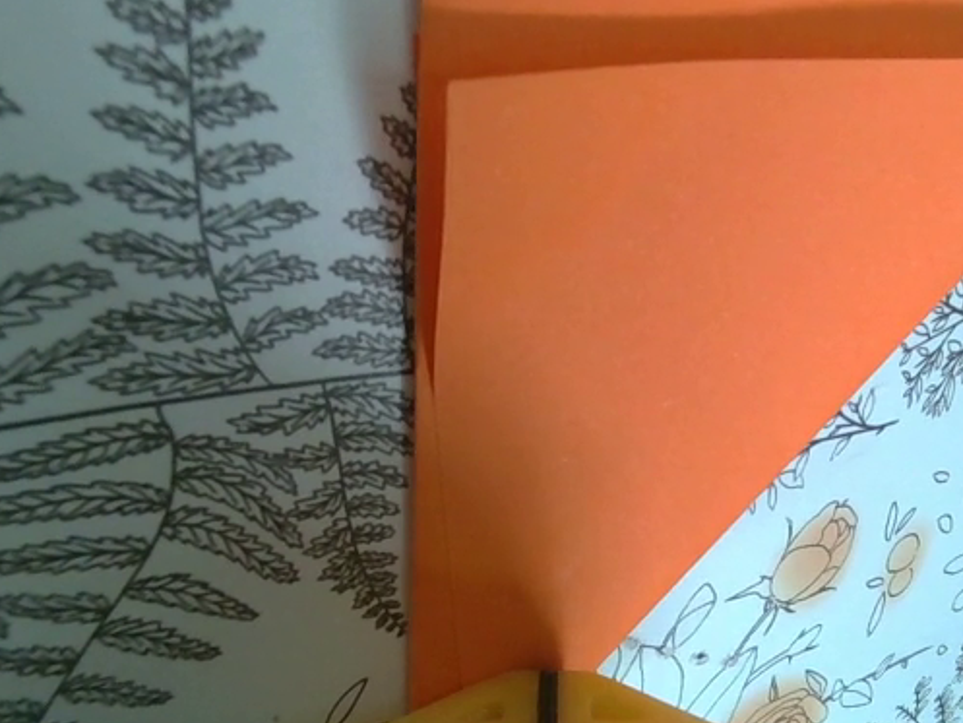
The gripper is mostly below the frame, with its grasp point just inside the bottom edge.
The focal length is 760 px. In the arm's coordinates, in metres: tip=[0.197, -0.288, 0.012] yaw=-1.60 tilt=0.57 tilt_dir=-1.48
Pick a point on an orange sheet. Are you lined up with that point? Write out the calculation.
Orange sheet: pixel (510, 18)
Where the gripper would land: (538, 699)
Error right in the picture ~ -0.003 m
Error up in the picture ~ 0.075 m
Picture right, in the arm's axes = (cos(yaw), sin(yaw)) = (cos(-1.60), sin(-1.60)) = (-0.029, -1.000)
Picture up, in the arm's axes = (-sin(yaw), cos(yaw)) = (1.000, -0.029)
Move = error right * picture right + error up * picture up = -0.003 * (-0.029, -1.000) + 0.075 * (1.000, -0.029) = (0.075, 0.001) m
Target = tip + move = (0.197, -0.288) + (0.075, 0.001) = (0.272, -0.287) m
Distance to move = sqrt(0.075**2 + 0.001**2) = 0.075 m
Lined up (within 0.02 m)? 0.075 >= 0.02, so no
